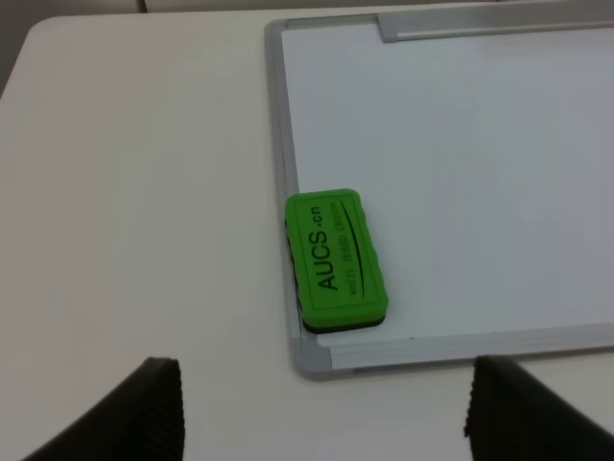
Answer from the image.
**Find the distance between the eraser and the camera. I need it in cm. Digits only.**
40.4

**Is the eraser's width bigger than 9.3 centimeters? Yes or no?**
No.

